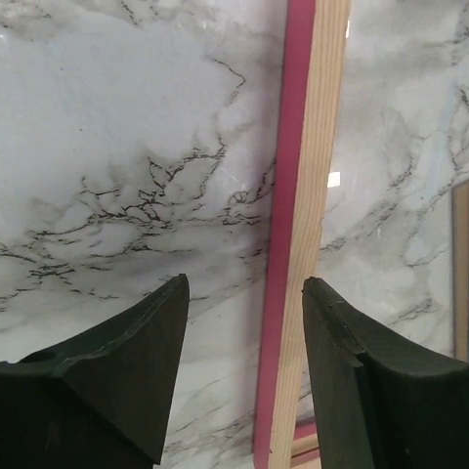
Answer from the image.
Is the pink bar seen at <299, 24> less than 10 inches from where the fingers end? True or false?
true
